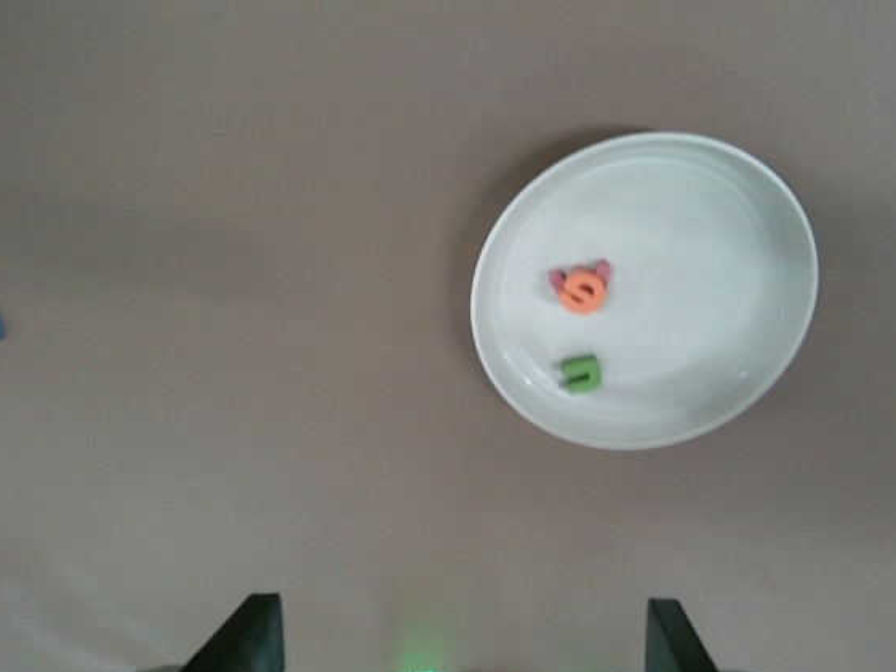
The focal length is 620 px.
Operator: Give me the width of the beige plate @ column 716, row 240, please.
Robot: Something like 19.7 centimetres.
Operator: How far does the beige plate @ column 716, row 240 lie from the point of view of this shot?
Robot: Estimated at 35.6 centimetres.
